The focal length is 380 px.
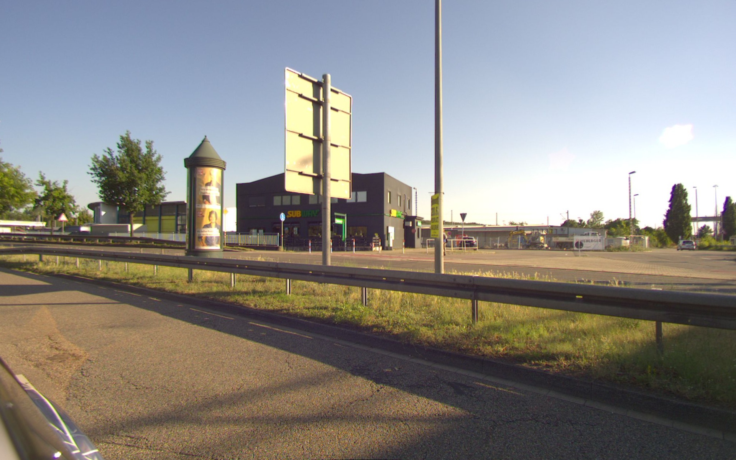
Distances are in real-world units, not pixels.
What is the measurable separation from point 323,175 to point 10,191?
26.3 meters

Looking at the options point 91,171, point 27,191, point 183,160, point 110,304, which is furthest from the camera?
point 91,171

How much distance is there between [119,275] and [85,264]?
571 centimetres

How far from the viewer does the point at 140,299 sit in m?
8.59

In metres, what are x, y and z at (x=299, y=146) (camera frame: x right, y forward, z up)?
(-1.61, 9.80, 2.05)

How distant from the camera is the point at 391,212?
126 feet

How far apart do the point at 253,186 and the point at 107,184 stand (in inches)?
543

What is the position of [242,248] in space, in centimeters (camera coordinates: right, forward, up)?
(-1002, 3198, -161)

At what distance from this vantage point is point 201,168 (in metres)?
16.2

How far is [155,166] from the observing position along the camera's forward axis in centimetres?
3580

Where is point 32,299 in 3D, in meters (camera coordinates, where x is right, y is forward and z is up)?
(-7.70, 8.93, -1.62)

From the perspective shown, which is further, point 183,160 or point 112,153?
point 112,153

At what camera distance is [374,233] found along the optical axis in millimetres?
37031

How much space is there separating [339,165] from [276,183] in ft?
105

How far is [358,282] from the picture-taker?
19.8 feet

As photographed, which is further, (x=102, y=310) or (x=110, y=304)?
(x=110, y=304)

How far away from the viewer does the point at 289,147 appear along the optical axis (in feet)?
31.4

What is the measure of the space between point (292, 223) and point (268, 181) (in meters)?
5.39

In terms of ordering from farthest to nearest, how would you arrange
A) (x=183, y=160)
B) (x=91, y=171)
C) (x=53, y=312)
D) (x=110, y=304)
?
(x=91, y=171) > (x=183, y=160) > (x=110, y=304) > (x=53, y=312)

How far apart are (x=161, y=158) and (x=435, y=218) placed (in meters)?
35.2

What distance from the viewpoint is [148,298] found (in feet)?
28.9

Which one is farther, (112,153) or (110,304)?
(112,153)

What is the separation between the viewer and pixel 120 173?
3417cm
